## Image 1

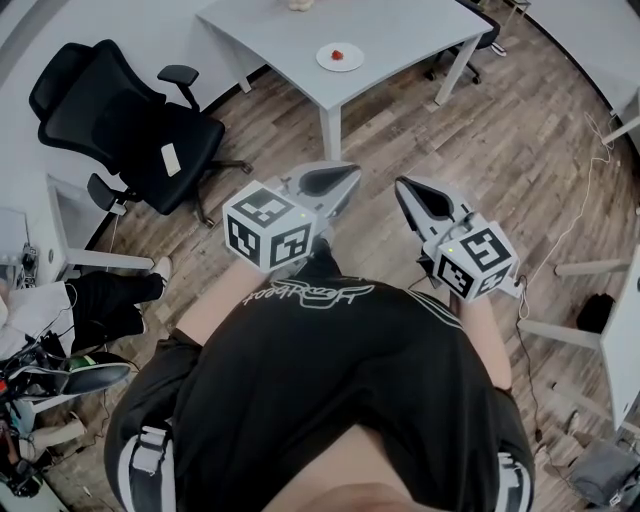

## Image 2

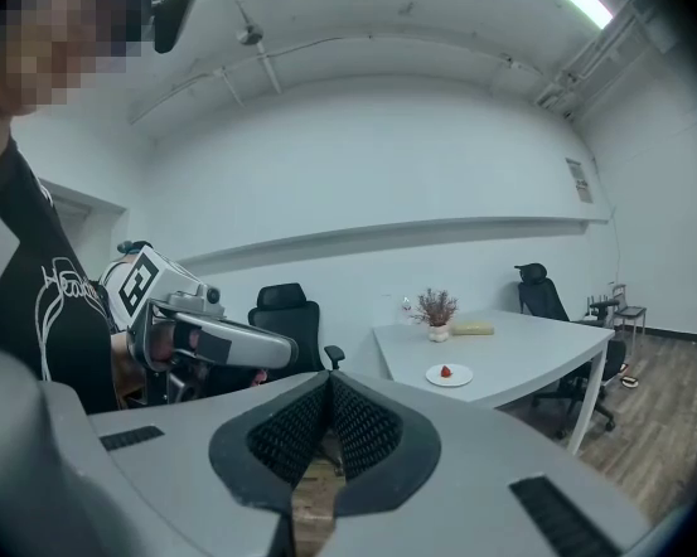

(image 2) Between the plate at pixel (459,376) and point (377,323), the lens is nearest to the plate at pixel (459,376).
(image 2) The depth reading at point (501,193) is 1.3 metres.
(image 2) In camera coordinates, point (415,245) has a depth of 1.4 metres.
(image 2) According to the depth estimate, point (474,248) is 1.4 metres from the camera.
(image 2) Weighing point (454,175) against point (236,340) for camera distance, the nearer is point (236,340).
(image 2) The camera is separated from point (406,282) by 1.4 metres.
